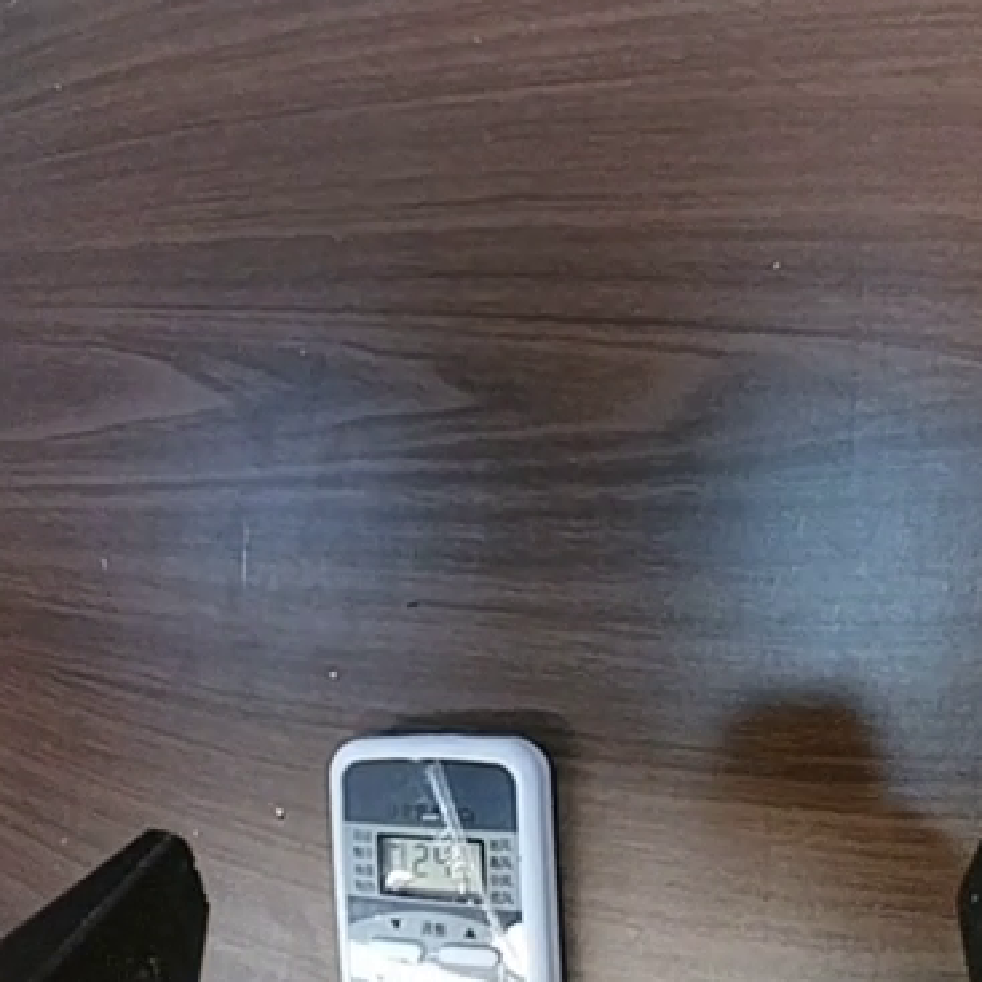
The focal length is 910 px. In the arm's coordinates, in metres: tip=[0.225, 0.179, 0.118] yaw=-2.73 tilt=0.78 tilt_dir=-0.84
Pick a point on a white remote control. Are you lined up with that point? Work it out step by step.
White remote control: pixel (440, 820)
Spot straight below the gripper: (728, 796)
Offset right in the image ≈ -0.063 m
Offset up in the image ≈ -0.005 m
Image right, in the arm's axes = (cos(yaw), sin(yaw)) = (cos(-2.73), sin(-2.73)) = (-0.916, -0.400)
Image up, in the arm's axes = (-sin(yaw), cos(yaw)) = (0.400, -0.916)
Move = offset right * image right + offset up * image up = -0.063 * (-0.916, -0.400) + (-0.005) * (0.400, -0.916) = (0.056, 0.030) m
Goal = tip + move = (0.225, 0.179) + (0.056, 0.030) = (0.281, 0.209) m
Length of the move = sqrt(0.056^2 + 0.030^2) = 0.064 m
Lined up (within 0.02 m)? 0.064 >= 0.02, so no
